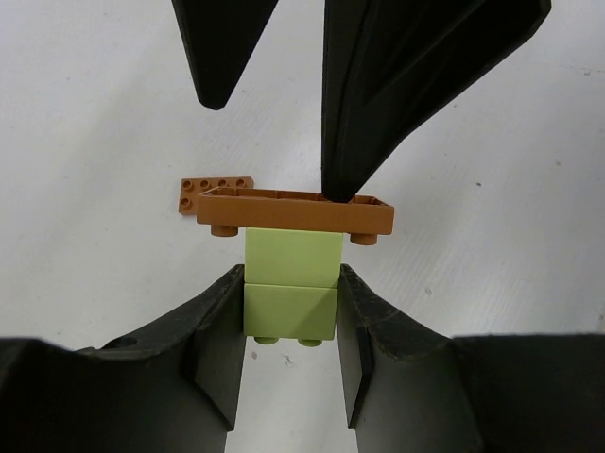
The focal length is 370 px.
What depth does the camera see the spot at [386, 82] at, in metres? 0.097 metres or so.
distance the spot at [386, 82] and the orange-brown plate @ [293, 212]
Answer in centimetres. Roughly 4.6 centimetres in a straight line.
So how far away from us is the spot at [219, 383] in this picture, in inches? The depth is 3.7 inches.
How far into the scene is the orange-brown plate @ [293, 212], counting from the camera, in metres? I'd say 0.116 metres.
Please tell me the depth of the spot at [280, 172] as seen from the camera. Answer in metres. Estimated at 0.326 metres.
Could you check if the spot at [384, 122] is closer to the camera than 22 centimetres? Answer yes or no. Yes
